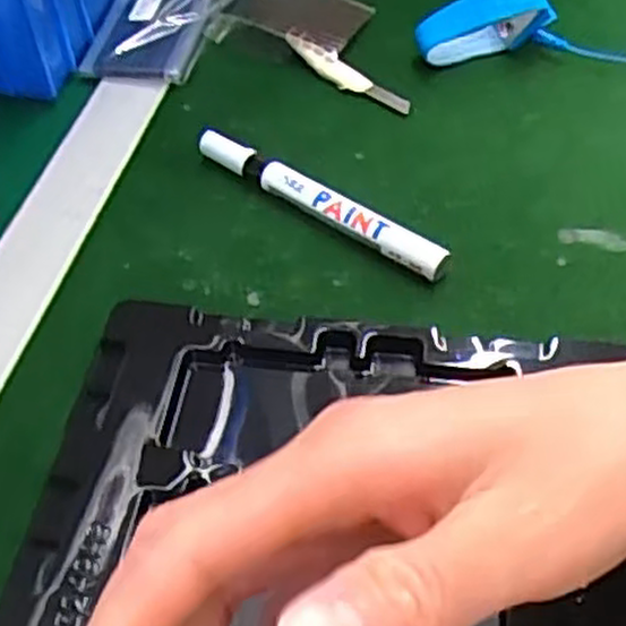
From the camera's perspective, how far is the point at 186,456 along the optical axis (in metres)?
0.319

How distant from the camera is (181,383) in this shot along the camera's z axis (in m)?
0.345

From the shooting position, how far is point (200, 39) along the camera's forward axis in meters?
0.490

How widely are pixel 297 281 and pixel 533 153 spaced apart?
0.466 ft

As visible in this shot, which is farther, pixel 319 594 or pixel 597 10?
pixel 597 10

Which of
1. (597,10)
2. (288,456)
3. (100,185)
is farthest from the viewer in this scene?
(597,10)

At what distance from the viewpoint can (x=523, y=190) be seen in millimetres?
419

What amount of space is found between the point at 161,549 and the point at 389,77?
13.71 inches

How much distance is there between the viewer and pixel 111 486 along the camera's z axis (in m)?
0.317

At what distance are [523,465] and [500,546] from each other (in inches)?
0.72

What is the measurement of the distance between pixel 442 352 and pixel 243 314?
9.1cm

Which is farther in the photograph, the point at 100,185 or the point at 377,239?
the point at 100,185

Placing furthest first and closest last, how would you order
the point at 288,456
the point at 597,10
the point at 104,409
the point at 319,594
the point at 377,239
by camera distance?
the point at 597,10
the point at 377,239
the point at 104,409
the point at 288,456
the point at 319,594

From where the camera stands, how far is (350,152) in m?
0.442

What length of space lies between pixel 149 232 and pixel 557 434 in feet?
0.865

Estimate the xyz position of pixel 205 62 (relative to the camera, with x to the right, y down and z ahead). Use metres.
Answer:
(-0.061, -0.142, 0.487)

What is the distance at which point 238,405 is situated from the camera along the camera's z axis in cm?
34.9

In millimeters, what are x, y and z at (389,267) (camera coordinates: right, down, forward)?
(35, -21, 393)

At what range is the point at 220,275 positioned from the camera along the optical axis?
0.393 metres

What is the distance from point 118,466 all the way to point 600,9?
399mm

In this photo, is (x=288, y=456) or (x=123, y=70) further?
(x=123, y=70)

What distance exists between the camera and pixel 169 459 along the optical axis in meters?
0.321

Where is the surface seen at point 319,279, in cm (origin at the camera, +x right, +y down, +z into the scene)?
(0.3, -1.6, 39.5)
